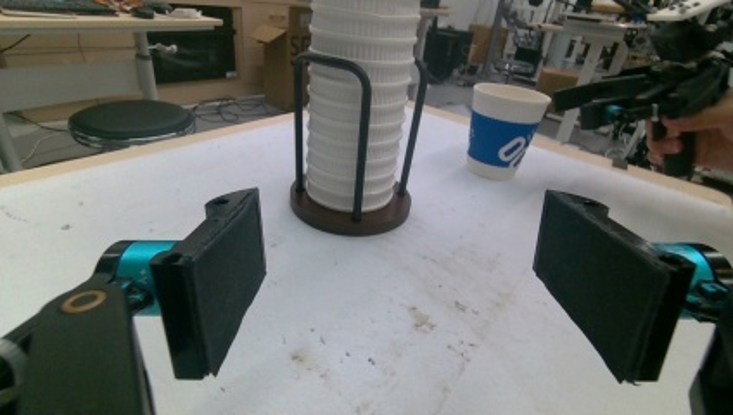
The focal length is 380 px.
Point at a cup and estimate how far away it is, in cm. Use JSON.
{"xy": [510, 106], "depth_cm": 37.5}
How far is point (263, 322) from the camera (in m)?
0.216
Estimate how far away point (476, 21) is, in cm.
386.8
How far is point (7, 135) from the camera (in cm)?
132.4
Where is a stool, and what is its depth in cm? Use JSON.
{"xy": [120, 125], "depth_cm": 101.0}
